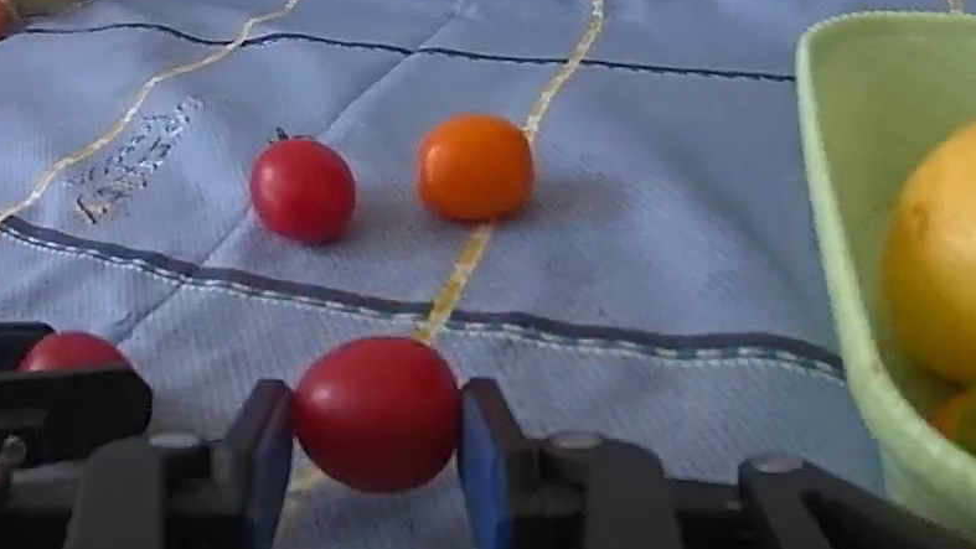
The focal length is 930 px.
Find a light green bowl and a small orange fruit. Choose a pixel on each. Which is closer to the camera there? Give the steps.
Light green bowl: at (889, 67), depth ≈ 22.2 cm
Small orange fruit: at (476, 162), depth ≈ 25.1 cm
Comparison: 22.2 < 25.1
Answer: light green bowl
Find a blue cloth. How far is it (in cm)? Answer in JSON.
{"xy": [63, 174], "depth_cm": 32.1}
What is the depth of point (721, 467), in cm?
16.9
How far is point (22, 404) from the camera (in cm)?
16.2
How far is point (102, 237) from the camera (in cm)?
28.0
